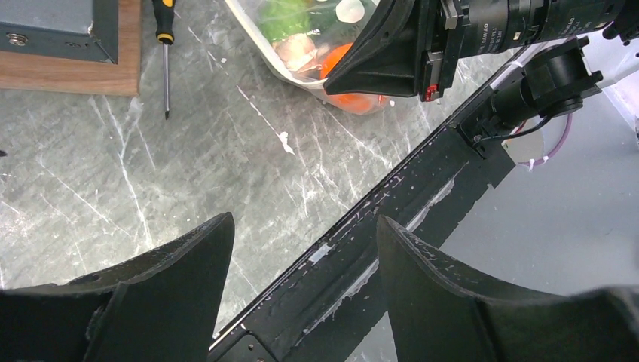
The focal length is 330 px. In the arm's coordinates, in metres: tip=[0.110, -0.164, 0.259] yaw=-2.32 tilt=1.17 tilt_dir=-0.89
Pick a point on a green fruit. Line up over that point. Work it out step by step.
Green fruit: at (285, 20)
Where the gripper would land: (245, 249)
Error right in the picture ≈ 0.019 m
Error up in the picture ≈ 0.257 m
Picture right, in the arm's axes = (cos(yaw), sin(yaw)) = (cos(-2.32), sin(-2.32)) = (-0.681, -0.732)
Picture up, in the arm's axes = (-sin(yaw), cos(yaw)) = (0.732, -0.681)
Move = error right × picture right + error up × picture up = 0.019 × (-0.681, -0.732) + 0.257 × (0.732, -0.681) = (0.175, -0.189) m
Goal = tip + move = (0.110, -0.164) + (0.175, -0.189) = (0.285, -0.353) m
Distance to move = √(0.175² + (-0.189)²) = 0.258 m
Lined up already (within 0.02 m)? 0.258 ≥ 0.02, so no
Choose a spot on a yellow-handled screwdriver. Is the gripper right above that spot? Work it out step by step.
Yellow-handled screwdriver: at (167, 14)
Where the gripper would land: (245, 249)
Error right in the picture ≈ -0.115 m
Error up in the picture ≈ 0.275 m
Picture right, in the arm's axes = (cos(yaw), sin(yaw)) = (cos(-2.32), sin(-2.32)) = (-0.681, -0.732)
Picture up, in the arm's axes = (-sin(yaw), cos(yaw)) = (0.732, -0.681)
Move = error right × picture right + error up × picture up = -0.115 × (-0.681, -0.732) + 0.275 × (0.732, -0.681) = (0.280, -0.103) m
Goal = tip + move = (0.110, -0.164) + (0.280, -0.103) = (0.390, -0.267) m
Distance to move = √(0.280² + (-0.103)²) = 0.298 m
Lined up (within 0.02 m)? 0.298 ≥ 0.02, so no
